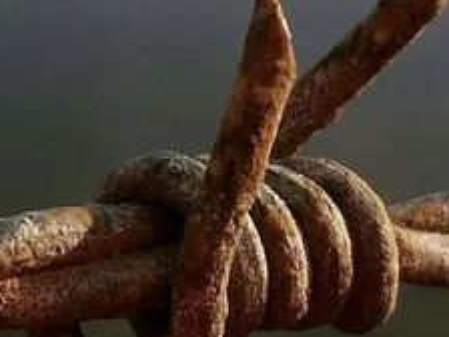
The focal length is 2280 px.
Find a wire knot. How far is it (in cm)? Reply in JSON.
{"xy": [271, 255], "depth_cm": 10.1}
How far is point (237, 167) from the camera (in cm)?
9.3
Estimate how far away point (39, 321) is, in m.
0.098
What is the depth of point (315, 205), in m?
0.102
